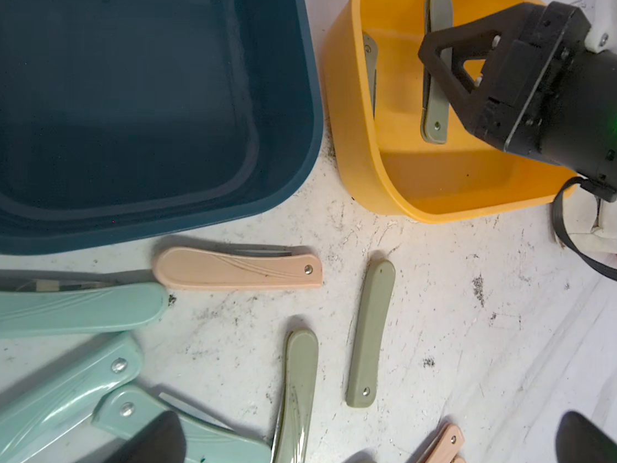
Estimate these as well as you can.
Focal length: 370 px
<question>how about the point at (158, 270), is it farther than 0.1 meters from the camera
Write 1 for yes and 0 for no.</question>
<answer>1</answer>
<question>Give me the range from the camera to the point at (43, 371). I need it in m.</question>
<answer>Approximately 0.20 meters.</answer>
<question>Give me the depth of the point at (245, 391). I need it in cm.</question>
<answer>I'd say 24 centimeters.</answer>
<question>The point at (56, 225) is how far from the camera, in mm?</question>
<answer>Somewhere near 202 millimeters.</answer>
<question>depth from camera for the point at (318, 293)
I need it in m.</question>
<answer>It's 0.26 meters away.</answer>
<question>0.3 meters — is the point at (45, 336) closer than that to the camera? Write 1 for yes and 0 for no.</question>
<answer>1</answer>
